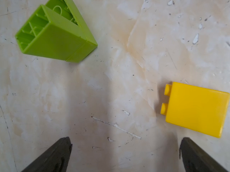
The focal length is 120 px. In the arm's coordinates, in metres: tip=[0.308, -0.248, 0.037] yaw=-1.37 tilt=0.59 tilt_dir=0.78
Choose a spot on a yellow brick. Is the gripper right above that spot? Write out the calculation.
Yellow brick: at (195, 108)
Going straight down, the gripper lands at: (132, 131)
Gap right in the image ≈ 0.054 m
Gap up in the image ≈ 0.028 m
Image right, in the arm's axes = (cos(yaw), sin(yaw)) = (cos(-1.37), sin(-1.37)) = (0.199, -0.980)
Image up, in the arm's axes = (-sin(yaw), cos(yaw)) = (0.980, 0.199)
Move = gap right × image right + gap up × image up = 0.054 × (0.199, -0.980) + 0.028 × (0.980, 0.199) = (0.038, -0.047) m
Goal = tip + move = (0.308, -0.248) + (0.038, -0.047) = (0.346, -0.295) m
Length of the move = √(0.038² + (-0.047)²) = 0.060 m
Lined up (within 0.02 m)? 0.060 ≥ 0.02, so no
